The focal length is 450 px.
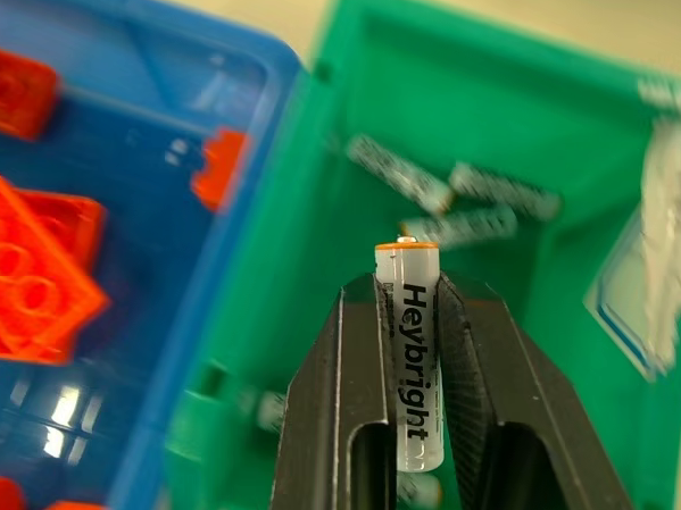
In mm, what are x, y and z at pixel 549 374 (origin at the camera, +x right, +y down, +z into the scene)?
(29, 17, 63)

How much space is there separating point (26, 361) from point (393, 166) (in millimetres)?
161

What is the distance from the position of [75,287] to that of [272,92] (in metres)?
0.10

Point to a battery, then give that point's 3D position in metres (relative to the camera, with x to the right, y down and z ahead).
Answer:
(413, 360), at (0.015, 0.021, 0.090)

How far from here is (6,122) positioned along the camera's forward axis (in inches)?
7.00

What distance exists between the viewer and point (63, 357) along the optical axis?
15.8 cm

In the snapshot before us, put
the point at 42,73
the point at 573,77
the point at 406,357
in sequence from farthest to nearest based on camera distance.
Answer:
the point at 42,73 > the point at 573,77 > the point at 406,357

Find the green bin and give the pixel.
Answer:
(574,157)

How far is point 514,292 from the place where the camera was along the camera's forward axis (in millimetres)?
190

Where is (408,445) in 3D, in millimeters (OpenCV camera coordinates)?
(14, 39, 90)

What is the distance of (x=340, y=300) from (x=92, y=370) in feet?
0.43

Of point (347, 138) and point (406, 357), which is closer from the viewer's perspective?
point (406, 357)

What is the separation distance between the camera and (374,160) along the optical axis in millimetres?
194

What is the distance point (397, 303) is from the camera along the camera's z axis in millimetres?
90

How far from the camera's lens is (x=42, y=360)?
15.5 cm

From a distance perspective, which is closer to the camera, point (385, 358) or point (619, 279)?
point (385, 358)

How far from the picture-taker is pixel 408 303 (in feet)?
0.30

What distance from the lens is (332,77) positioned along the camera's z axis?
0.13m
